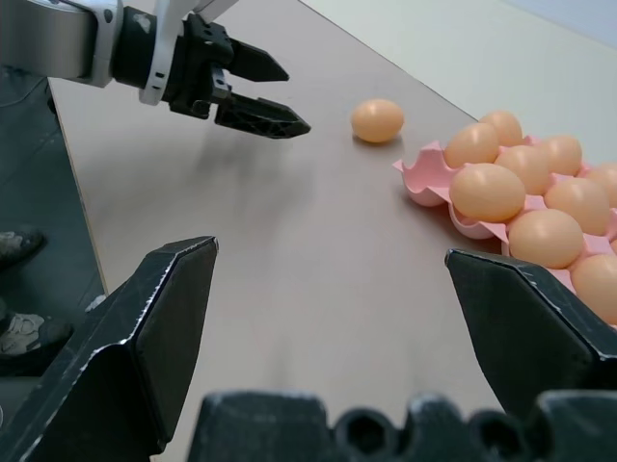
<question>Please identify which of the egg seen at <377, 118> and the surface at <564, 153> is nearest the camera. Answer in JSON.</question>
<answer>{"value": "surface at <564, 153>"}</answer>
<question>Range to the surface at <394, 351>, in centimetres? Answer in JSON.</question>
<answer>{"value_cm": 21.4}</answer>
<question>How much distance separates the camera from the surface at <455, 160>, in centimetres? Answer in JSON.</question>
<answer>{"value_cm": 29.9}</answer>
